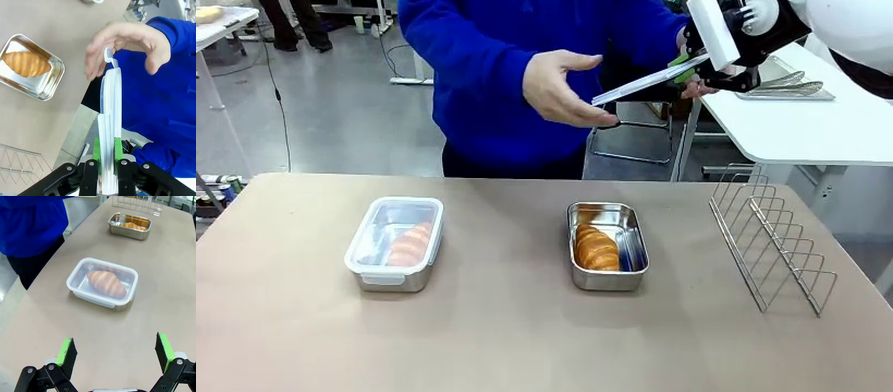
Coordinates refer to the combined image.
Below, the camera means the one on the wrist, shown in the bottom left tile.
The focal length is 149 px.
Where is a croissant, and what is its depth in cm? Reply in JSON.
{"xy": [106, 283], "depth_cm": 43.6}
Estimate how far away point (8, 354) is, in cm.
34.6
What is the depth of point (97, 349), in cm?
37.2
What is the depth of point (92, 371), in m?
0.340
